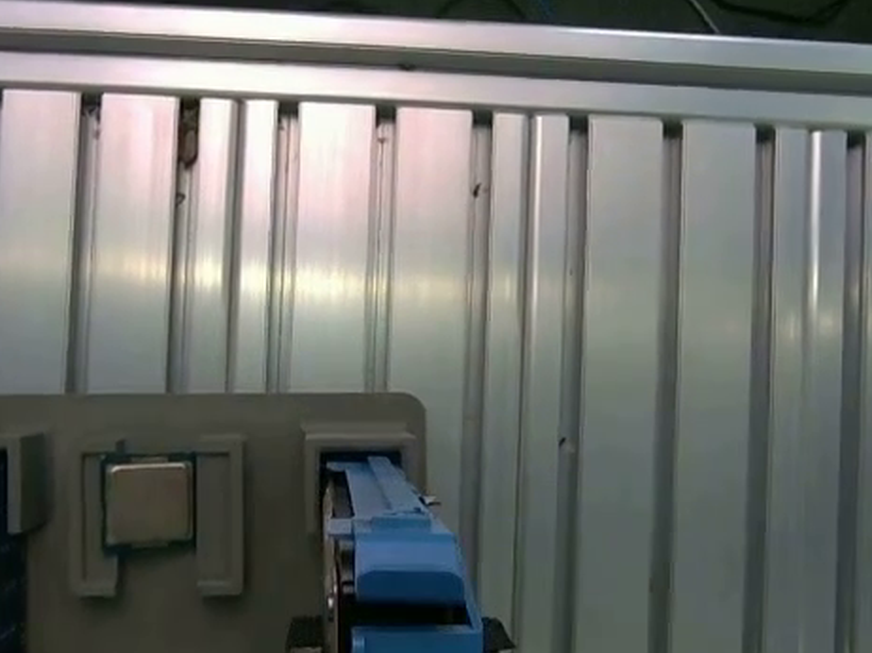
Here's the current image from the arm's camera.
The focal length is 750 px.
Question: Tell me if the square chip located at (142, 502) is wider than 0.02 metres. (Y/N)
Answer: Y

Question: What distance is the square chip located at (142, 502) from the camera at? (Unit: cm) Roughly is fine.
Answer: Estimated at 28 centimetres.

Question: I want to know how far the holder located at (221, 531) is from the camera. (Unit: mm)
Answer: I'd estimate 283 millimetres.

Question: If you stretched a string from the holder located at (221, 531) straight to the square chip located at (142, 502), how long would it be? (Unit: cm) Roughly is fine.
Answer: They're about 3 centimetres apart.

